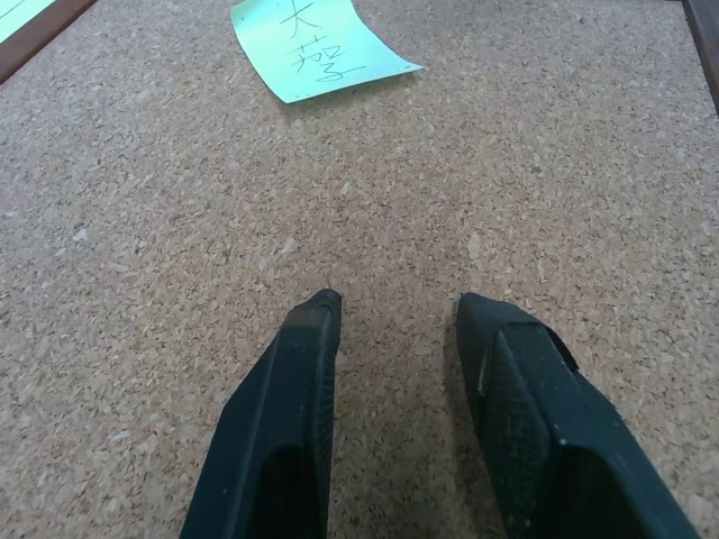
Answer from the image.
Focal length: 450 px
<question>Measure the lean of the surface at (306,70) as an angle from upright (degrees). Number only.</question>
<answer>88</answer>
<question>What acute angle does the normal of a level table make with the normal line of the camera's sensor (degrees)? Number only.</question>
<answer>34</answer>
